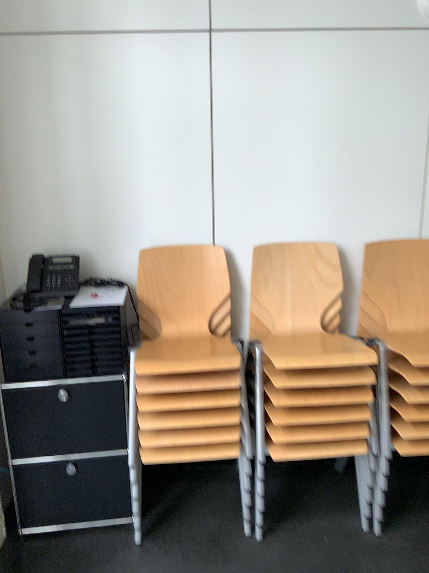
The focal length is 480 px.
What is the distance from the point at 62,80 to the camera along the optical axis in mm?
2078

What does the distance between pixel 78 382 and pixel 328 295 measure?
3.87 feet

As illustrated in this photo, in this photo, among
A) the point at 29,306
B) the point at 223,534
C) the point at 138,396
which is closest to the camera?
the point at 138,396

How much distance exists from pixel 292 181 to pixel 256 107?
37 cm

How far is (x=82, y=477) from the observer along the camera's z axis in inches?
81.6

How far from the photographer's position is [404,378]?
2.00m

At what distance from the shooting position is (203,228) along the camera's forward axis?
225 centimetres

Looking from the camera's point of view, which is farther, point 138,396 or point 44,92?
point 44,92

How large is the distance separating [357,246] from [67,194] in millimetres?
1389

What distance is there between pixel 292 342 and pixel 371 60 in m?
1.29

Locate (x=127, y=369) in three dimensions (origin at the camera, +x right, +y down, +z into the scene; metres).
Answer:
(-0.37, 0.38, 2.06)

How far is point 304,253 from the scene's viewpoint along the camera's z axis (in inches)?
87.7

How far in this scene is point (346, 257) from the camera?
7.53 feet

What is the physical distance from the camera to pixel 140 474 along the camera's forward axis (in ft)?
8.02

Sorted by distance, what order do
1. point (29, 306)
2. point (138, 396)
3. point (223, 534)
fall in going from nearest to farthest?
1. point (138, 396)
2. point (29, 306)
3. point (223, 534)

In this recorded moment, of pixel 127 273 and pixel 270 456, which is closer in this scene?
pixel 270 456

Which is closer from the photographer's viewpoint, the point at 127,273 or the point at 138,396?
the point at 138,396

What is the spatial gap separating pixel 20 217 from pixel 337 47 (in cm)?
162

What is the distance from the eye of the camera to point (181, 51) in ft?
6.78

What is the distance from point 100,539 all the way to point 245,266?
4.54ft

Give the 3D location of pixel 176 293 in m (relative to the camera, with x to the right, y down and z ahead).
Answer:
(-0.17, 0.06, 2.21)

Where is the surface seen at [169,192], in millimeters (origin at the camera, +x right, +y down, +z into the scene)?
(-203, -406, 2205)

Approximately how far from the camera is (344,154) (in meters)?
2.18
